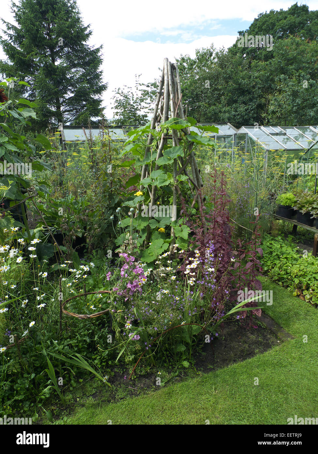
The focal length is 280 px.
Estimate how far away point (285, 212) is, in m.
5.035
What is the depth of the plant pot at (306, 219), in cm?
454.3
